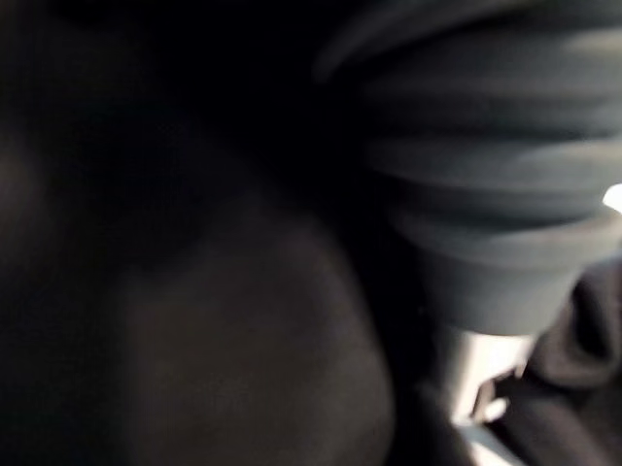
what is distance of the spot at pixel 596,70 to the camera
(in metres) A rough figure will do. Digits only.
0.08
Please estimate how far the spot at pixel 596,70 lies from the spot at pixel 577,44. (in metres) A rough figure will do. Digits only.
0.01
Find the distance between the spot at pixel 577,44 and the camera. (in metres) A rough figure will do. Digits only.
0.08
